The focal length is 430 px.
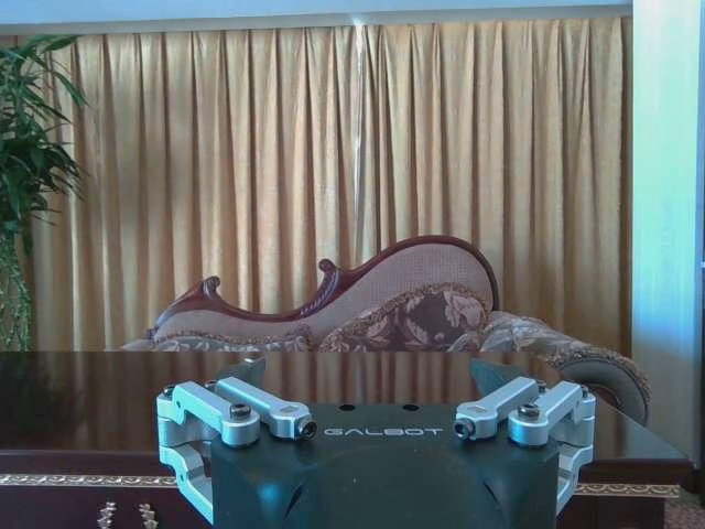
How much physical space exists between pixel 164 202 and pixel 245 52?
1029mm

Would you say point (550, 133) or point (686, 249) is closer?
point (686, 249)

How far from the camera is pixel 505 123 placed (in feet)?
8.404

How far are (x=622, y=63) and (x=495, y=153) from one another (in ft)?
2.952

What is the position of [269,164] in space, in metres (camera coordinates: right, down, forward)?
(-0.470, -0.616, 2.581)

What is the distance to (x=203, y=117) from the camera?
260.7 cm

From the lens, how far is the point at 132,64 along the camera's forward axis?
8.542 feet

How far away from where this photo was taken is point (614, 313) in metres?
2.539

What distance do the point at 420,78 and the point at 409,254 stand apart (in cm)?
120.9

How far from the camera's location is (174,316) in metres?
2.070

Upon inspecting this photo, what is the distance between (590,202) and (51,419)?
278.8 centimetres

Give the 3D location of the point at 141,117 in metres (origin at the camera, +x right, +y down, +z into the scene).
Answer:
(-1.261, -0.919, 2.615)

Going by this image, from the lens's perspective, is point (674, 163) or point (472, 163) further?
point (472, 163)

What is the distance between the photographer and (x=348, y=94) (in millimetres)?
2549

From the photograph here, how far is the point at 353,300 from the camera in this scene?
2035 mm

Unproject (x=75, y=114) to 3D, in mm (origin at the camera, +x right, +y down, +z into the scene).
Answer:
(-1674, -944, 2623)

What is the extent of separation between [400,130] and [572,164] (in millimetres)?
1048

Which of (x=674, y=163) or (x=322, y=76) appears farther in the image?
(x=322, y=76)

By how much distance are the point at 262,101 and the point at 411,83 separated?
0.902 m

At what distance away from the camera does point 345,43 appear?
8.329 ft

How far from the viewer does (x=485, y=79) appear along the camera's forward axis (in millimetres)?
2560
